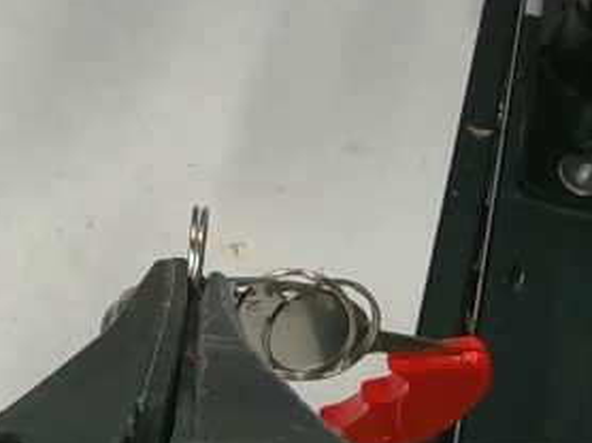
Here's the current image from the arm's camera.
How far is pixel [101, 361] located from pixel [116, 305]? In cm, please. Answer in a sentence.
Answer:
The distance from pixel [101, 361] to pixel [116, 305] is 35.8 centimeters.
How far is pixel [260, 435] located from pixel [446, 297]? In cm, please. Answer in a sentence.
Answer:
The distance from pixel [260, 435] to pixel [446, 297] is 40.2 centimeters.
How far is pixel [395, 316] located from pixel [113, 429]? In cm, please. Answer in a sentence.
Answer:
The distance from pixel [395, 316] to pixel [113, 429] is 39.2 centimeters.
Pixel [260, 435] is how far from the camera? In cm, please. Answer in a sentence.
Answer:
From the viewpoint of this photo, pixel [260, 435] is 7.9 centimeters away.
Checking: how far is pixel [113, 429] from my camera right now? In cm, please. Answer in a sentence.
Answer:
The range from the camera to pixel [113, 429] is 7.8 centimeters.
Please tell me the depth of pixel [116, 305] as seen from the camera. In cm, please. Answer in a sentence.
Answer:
The distance from the camera to pixel [116, 305] is 44.7 centimeters.
